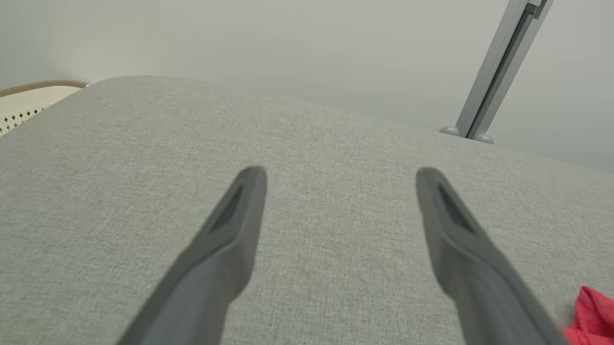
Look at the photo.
### Give the depth of the spot at (81,152) relative to the camera.
33.2 cm

### Of the spot at (613,311) and the spot at (178,163), is the latter farther from the camera? Reply YES or NO.
YES

### How much distance separates the camera from the spot at (467,130)?
74.6 cm

### Between the spot at (21,263) and the spot at (78,140), which is at greater depth?
the spot at (78,140)

